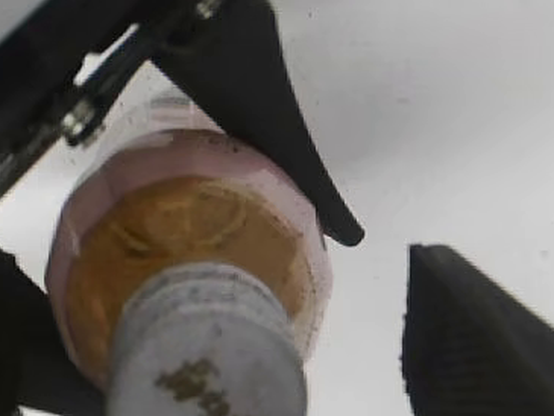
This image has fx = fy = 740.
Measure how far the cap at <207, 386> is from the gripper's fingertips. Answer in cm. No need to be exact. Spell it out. two centimetres
